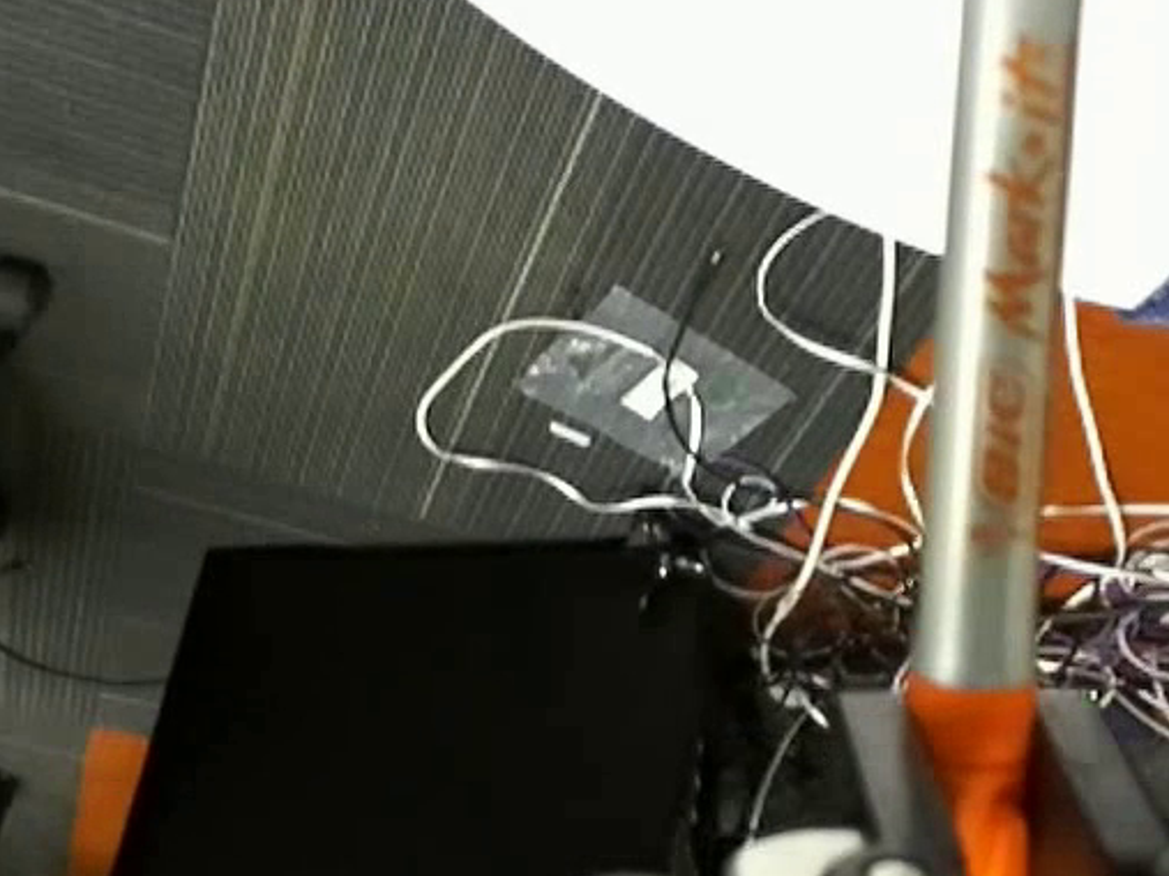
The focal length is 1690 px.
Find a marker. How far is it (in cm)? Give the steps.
Position in the image: (1008, 293)
Endpoints: (933, 387), (1048, 393)
Apparent span = sqrt((1048 - 933)^2 + (393 - 387)^2) = 115 px
True span ≈ 1.0 cm
Depth = focal length * true span / apparent span = 1690 * 1.0 / 115 = 14.7 cm
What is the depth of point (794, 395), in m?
1.558
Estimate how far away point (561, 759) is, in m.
1.617
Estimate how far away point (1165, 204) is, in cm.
34.6
